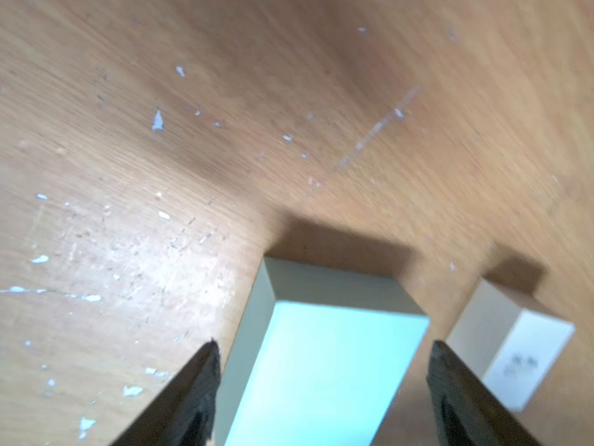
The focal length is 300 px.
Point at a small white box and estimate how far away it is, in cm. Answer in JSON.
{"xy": [508, 337], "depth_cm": 20.1}
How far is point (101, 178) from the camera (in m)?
0.12
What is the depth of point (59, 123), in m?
0.11
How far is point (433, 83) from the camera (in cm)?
15.9
